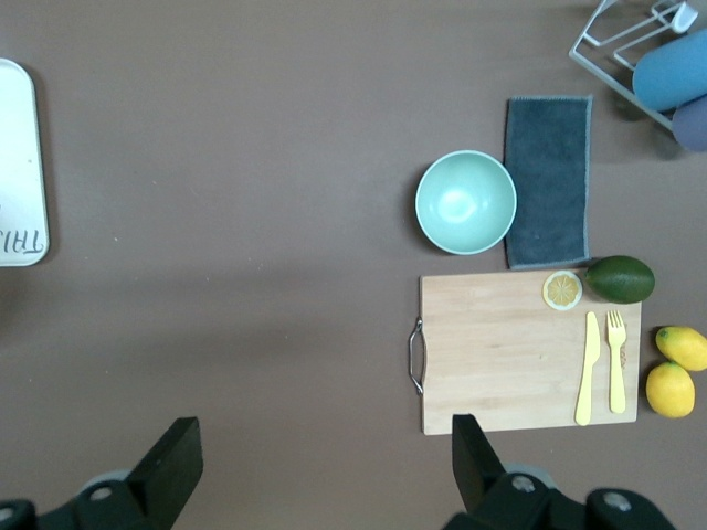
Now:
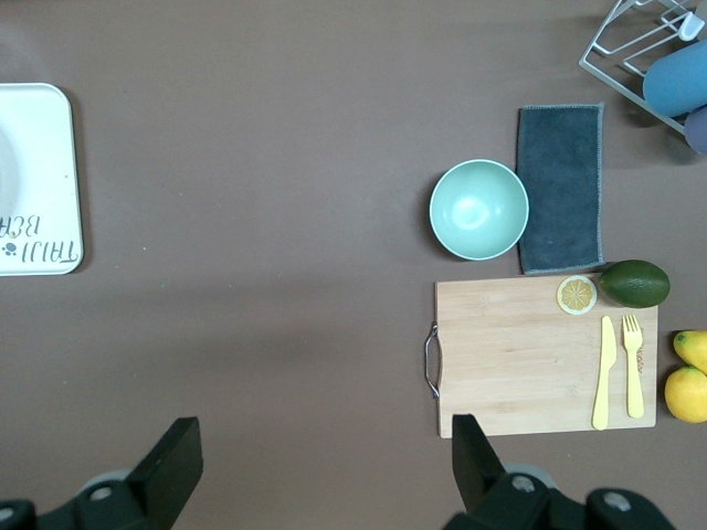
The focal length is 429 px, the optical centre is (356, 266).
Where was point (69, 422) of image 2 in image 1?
[34, 422]
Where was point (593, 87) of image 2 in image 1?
[582, 79]
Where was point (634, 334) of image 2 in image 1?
[618, 329]
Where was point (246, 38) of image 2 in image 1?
[225, 17]
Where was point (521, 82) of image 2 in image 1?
[511, 72]
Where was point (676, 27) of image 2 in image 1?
[667, 19]
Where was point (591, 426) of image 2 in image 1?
[574, 422]
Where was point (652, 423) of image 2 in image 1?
[633, 418]
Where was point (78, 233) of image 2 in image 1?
[44, 222]
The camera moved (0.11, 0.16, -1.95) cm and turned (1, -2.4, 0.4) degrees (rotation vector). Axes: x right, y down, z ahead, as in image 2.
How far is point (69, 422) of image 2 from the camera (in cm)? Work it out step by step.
In image 1: (34, 422)
Lens distortion: small
Corrected for the turn = (34, 422) rotated by (-1, 2.4, -0.4) degrees = (60, 428)
Shift in x = 60 - 69 = -9 px, too small to triangulate
Estimated depth ~ 63.8 cm
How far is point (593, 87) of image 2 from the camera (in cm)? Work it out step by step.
In image 1: (582, 79)
Lens distortion: small
Corrected for the turn = (582, 79) rotated by (-1, 2.4, -0.4) degrees = (602, 82)
Shift in x = 602 - 593 = 9 px, too small to triangulate
Estimated depth ~ 60.1 cm
